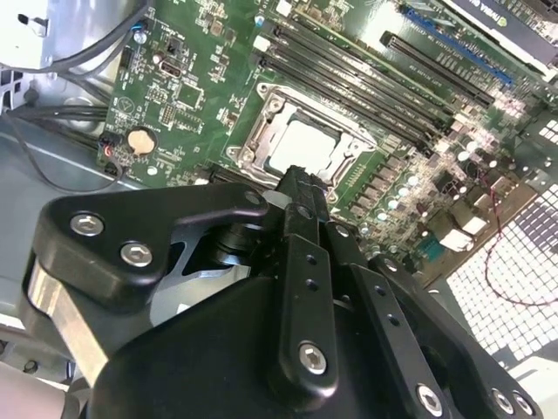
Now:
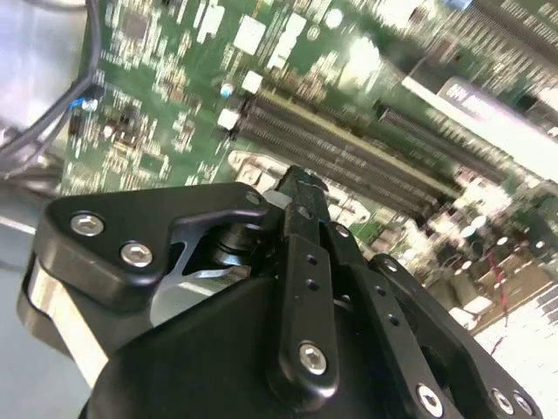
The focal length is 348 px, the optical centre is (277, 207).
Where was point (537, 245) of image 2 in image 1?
[523, 169]
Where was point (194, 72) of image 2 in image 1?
[232, 6]
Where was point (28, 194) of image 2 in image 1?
[71, 133]
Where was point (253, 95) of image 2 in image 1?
[282, 23]
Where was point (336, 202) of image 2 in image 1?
[349, 130]
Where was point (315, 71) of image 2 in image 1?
[333, 4]
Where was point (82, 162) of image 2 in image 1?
[127, 95]
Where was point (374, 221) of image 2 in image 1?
[381, 150]
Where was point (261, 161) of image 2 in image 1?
[284, 91]
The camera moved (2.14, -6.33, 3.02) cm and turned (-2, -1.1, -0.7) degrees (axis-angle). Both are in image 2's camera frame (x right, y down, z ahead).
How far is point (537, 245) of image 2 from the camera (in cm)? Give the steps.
Same point in image 1: (523, 169)
Lens distortion: small
Without the rotation = (523, 169) rotated by (2, 1.1, 0.7) degrees = (535, 159)
Shift in y = 159 − 245 = -86 px
Pixels from centre = 159 − 207 = -48 px
Depth = (focal length × move down − pixels from centre × move ahead) / shift = (348 × (-6.33) − (-48) × 3.02) / (-86) = (-2202.84 − (-144.96)) / (-86) = -2057.88 / (-86) = 23.9 cm
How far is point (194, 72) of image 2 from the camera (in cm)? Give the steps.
Same point in image 1: (232, 6)
Lens distortion: small
Without the rotation = (232, 6) rotated by (2, 1.1, 0.7) degrees = (240, -11)
Shift in y = -11 − 72 = -83 px
Pixels from centre = -11 − 207 = -218 px
Depth = (focal length × move down − pixels from centre × move ahead) / shift = (348 × (-6.33) − (-218) × 3.02) / (-83) = (-2202.84 − (-658.36)) / (-83) = -1544.48 / (-83) = 18.6 cm
